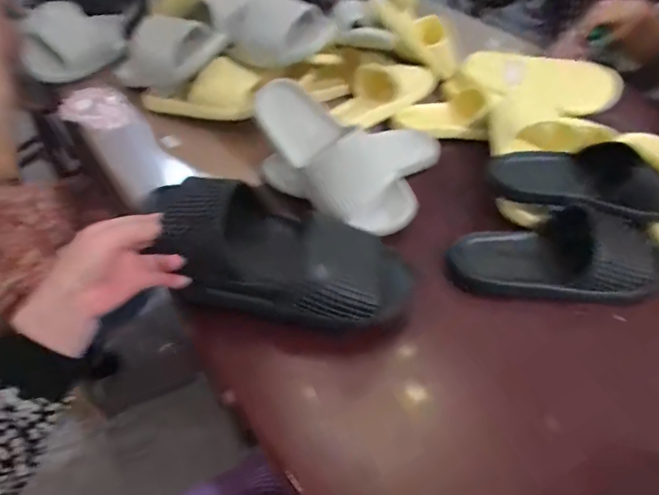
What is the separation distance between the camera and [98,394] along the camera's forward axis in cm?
117.7

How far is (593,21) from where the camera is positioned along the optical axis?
0.893 m

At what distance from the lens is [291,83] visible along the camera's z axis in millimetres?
607

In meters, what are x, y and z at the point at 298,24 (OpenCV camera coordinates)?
(-0.048, -0.344, 0.646)

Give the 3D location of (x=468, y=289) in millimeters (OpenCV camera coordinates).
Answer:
(174, 53, 525)

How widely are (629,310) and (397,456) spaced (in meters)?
0.338

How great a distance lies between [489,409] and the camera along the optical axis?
1.733 feet

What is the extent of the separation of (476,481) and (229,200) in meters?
0.446

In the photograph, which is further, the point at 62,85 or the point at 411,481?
the point at 62,85

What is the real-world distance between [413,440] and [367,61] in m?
0.642

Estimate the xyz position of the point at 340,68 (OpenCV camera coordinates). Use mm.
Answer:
(20, -323, 758)

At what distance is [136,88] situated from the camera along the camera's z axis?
737 mm

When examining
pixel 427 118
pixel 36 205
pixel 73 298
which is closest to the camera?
pixel 73 298

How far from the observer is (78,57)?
31.32 inches

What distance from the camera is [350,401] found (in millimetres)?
533

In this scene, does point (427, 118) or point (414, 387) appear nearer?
point (414, 387)

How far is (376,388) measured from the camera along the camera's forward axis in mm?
535

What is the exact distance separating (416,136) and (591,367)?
15.65 inches

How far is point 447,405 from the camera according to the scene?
535mm

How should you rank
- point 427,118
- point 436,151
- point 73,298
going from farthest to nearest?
point 427,118 > point 436,151 > point 73,298

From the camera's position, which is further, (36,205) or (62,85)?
(36,205)

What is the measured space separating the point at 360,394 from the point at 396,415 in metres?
0.054

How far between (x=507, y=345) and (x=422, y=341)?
0.106m
